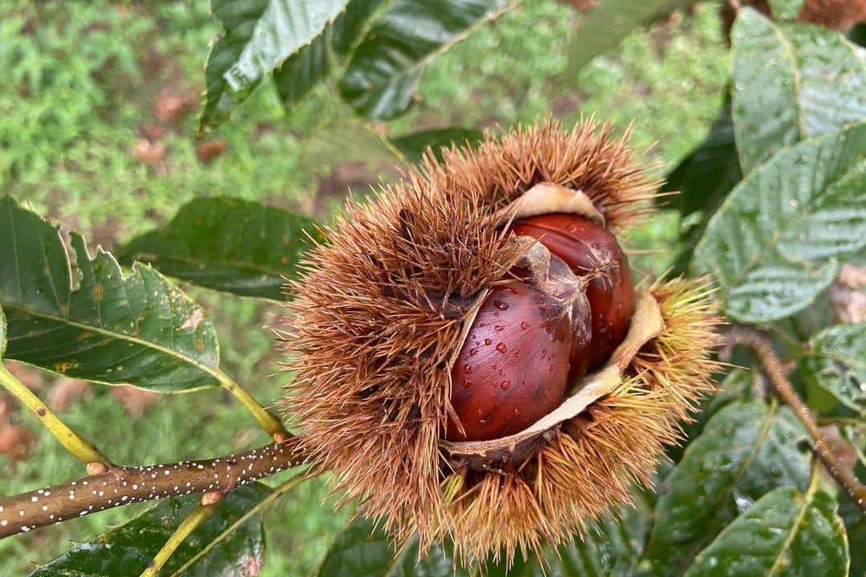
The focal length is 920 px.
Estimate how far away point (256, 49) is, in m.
0.19
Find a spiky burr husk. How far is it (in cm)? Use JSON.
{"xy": [419, 331], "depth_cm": 16.2}
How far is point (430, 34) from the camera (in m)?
0.23
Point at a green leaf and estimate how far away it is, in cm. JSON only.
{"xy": [228, 247], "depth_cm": 22.0}
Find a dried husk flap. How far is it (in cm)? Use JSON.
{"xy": [571, 405], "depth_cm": 16.9}
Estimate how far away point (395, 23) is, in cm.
23.2
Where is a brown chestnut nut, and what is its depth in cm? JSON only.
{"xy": [510, 365], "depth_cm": 16.3}
